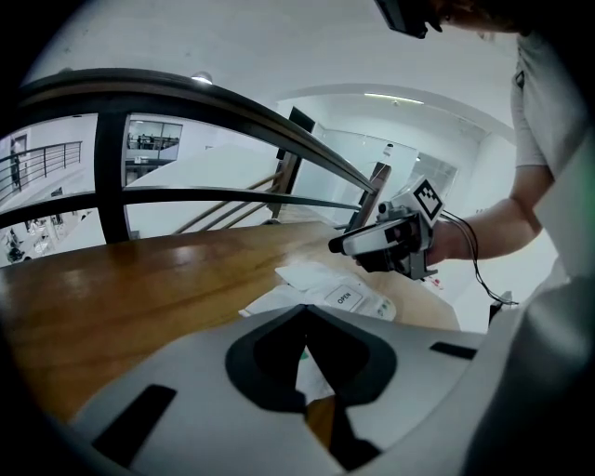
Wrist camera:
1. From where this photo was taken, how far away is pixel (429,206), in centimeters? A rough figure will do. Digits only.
16
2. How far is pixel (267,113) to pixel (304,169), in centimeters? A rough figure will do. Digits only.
391
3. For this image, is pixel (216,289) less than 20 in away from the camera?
yes
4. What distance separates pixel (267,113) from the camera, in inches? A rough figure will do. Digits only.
11
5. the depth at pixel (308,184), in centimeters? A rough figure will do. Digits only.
385
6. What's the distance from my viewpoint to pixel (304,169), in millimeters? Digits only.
3810
